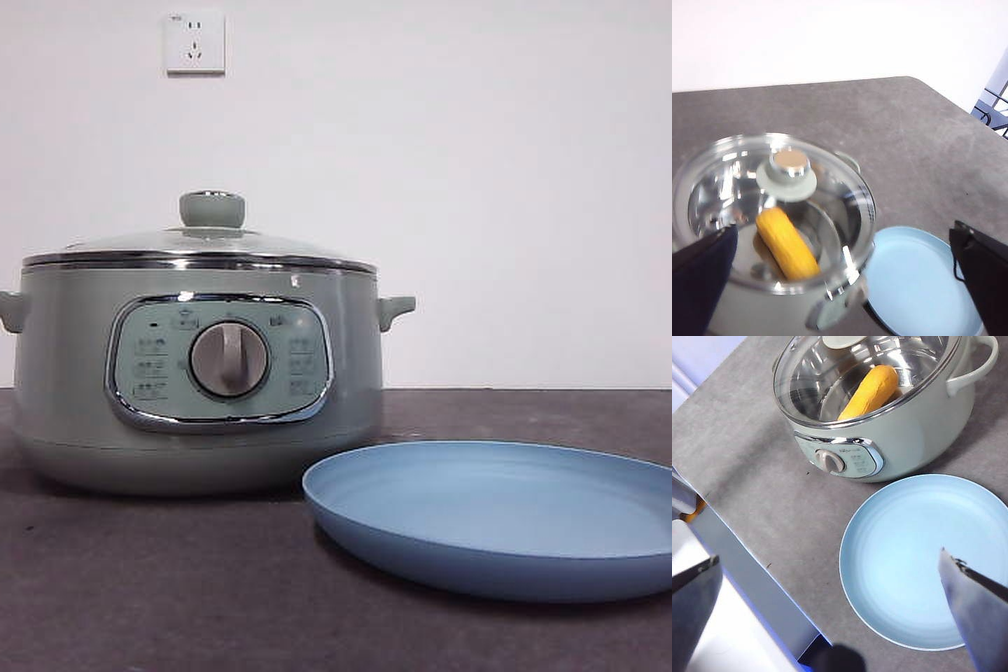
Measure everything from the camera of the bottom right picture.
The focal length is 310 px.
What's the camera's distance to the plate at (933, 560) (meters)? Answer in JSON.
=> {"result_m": 0.362}
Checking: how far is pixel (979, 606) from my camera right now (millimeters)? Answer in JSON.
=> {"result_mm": 106}
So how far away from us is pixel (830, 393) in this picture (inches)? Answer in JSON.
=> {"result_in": 19.2}
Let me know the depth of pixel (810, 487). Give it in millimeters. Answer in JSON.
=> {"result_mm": 493}
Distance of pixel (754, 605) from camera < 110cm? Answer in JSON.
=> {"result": true}
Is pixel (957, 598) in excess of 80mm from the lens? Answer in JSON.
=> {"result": true}
